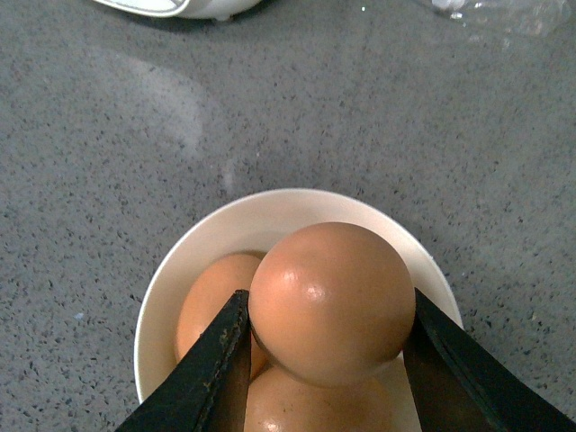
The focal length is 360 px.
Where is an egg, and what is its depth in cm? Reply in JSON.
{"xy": [333, 299], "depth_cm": 7.9}
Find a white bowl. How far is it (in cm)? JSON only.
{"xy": [253, 222], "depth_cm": 15.9}
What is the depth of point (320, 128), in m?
0.242
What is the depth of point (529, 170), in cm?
22.7
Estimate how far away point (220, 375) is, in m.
0.071
